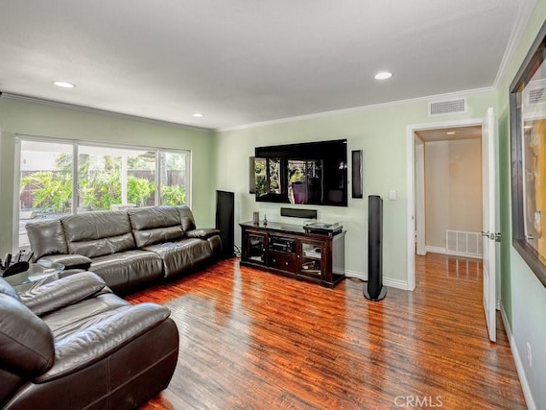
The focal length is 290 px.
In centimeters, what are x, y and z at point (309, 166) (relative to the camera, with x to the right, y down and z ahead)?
(54, -57, 437)

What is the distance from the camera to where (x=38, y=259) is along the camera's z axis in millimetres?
3265

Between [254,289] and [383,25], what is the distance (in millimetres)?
3035

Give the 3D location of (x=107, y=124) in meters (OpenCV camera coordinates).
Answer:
(-2.50, -1.22, 4.41)

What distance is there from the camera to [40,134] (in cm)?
378

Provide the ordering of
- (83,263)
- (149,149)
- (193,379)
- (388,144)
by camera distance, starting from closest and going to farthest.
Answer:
(193,379), (83,263), (388,144), (149,149)

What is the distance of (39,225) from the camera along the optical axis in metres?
3.49

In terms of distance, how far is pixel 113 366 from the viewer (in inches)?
58.0

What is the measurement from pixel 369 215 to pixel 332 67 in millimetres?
1685

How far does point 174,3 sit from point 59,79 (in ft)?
6.68

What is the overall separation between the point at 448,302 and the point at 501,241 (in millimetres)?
877

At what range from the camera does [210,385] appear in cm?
195

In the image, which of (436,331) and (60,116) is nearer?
(436,331)

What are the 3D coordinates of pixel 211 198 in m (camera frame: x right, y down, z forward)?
(-1.27, -0.14, 6.04)

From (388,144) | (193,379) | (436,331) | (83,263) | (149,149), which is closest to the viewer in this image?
(193,379)

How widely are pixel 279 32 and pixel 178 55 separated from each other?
0.90m

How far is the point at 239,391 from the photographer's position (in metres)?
1.90

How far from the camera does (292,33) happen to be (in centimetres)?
204

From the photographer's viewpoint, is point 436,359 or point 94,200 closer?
point 436,359

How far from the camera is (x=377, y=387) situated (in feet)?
6.36

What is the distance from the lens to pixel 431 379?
2.02 metres

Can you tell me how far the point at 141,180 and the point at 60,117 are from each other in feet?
4.78
